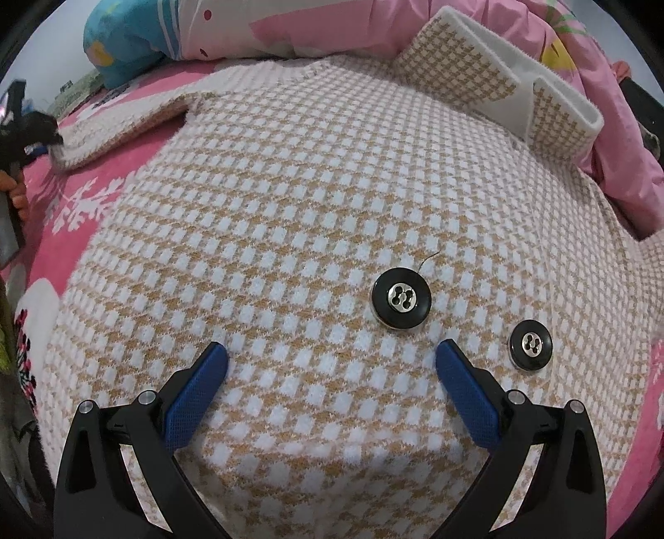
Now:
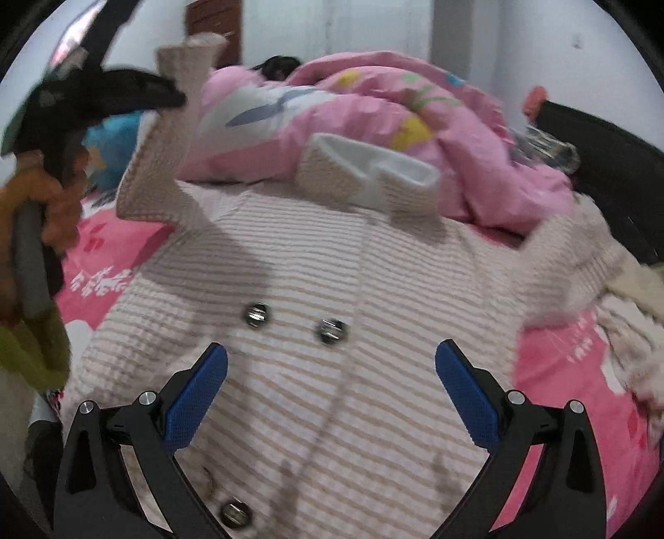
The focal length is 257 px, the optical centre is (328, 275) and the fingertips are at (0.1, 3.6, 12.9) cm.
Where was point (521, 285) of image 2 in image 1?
[646, 288]
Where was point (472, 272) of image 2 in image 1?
[614, 254]
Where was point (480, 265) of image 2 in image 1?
[621, 248]
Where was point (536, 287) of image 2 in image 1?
[657, 299]
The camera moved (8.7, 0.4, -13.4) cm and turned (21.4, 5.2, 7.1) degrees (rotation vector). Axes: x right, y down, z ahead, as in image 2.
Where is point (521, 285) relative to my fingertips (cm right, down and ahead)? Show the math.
In image 1: (646, 288)
Lens distortion: too large to triangulate
Estimated depth ≈ 24.5 cm
Right of the camera ≈ 23.4 cm
Down from the camera ≈ 1.3 cm
From the fingertips = (right, down, depth) − fingertips = (23.4, 1.3, 24.5) − (0.1, 3.6, 12.9) = (23.3, -2.3, 11.6) cm
Would the fingertips close on that exact spot? no
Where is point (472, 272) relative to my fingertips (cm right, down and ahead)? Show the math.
In image 1: (614, 254)
Lens distortion: too large to triangulate
Estimated depth ≈ 28.9 cm
Right of the camera ≈ 18.4 cm
Down from the camera ≈ -0.4 cm
From the fingertips = (right, down, depth) − fingertips = (18.4, -0.4, 28.9) − (0.1, 3.6, 12.9) = (18.3, -4.0, 16.0) cm
Would the fingertips close on that exact spot? no
